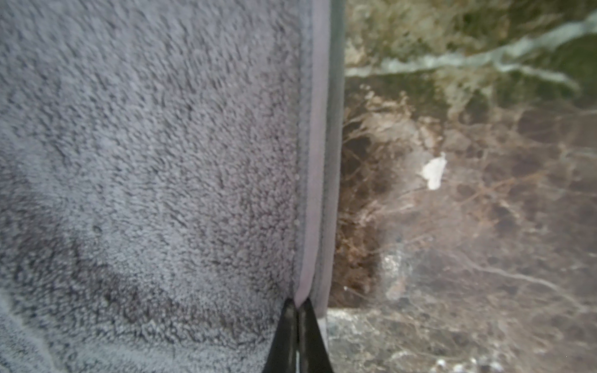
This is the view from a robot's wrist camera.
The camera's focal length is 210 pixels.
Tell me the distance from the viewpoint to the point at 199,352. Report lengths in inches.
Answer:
4.1 inches
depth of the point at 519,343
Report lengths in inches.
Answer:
3.6 inches
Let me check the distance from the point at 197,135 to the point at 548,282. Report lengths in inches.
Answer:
5.6 inches
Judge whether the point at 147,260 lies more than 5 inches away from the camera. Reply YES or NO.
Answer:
NO
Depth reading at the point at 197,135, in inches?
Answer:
3.0 inches
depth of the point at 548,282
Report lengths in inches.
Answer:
3.3 inches
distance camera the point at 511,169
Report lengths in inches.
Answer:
3.0 inches
